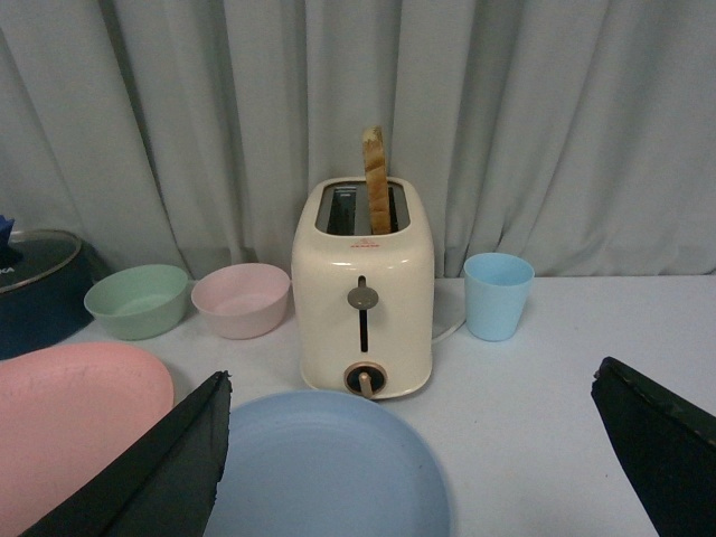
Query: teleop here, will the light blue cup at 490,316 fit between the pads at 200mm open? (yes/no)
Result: yes
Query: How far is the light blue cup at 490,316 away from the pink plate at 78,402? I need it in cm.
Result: 43.4cm or so.
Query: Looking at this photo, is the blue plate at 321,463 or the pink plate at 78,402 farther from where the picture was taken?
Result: The pink plate is farther.
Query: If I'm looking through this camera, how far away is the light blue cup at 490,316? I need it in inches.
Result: 19.2in from the camera.
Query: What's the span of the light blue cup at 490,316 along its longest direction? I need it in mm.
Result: That's around 101mm.
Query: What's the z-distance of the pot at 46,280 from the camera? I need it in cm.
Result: 49.3cm, roughly.
